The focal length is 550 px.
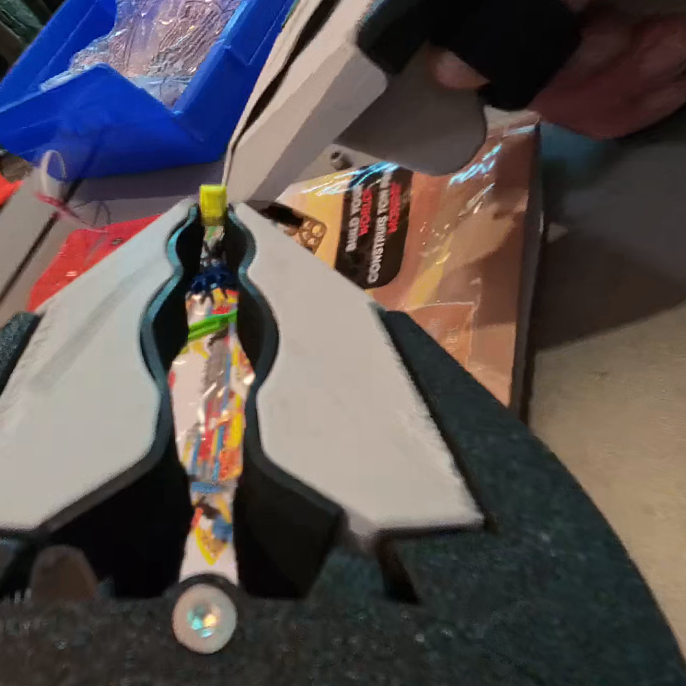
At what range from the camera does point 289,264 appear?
0.348ft

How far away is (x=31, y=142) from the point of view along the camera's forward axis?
0.422m

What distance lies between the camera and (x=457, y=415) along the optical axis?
0.275 ft

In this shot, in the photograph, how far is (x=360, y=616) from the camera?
57 mm

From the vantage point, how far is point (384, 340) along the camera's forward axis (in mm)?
94

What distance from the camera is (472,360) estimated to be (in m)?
0.190

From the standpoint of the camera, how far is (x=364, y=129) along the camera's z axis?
152 mm

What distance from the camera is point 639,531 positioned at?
16.5cm
